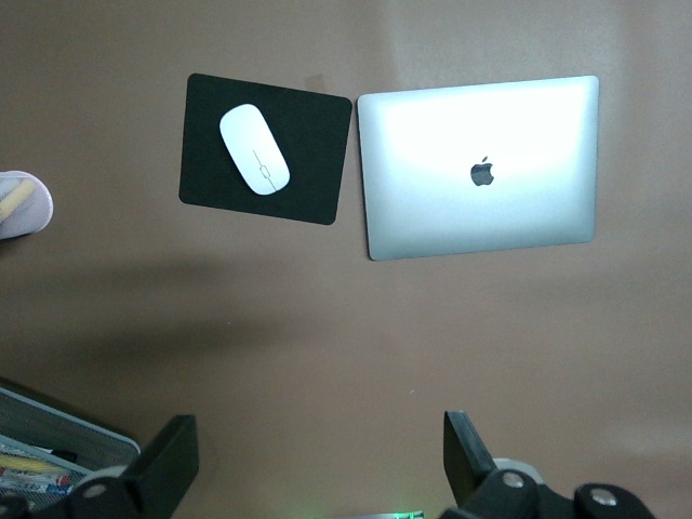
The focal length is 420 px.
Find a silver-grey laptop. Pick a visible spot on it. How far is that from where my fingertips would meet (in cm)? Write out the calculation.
Where the fingertips would meet: at (323, 422), depth ~ 16.4 cm
Silver-grey laptop: at (483, 167), depth ~ 53.8 cm
Forward = object depth - fingertip depth = 53.8 - 16.4 = 37.4 cm
Right of the fingertips ~ 18.3 cm
Down from the fingertips ~ -18.7 cm
Straight-line distance = sqrt(forward**2 + right**2 + down**2) = sqrt(37.4**2 + 18.3**2 + (-18.7)**2) = 45.6 cm
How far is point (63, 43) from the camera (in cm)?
50.2
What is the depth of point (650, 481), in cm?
64.7
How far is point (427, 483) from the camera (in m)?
0.641
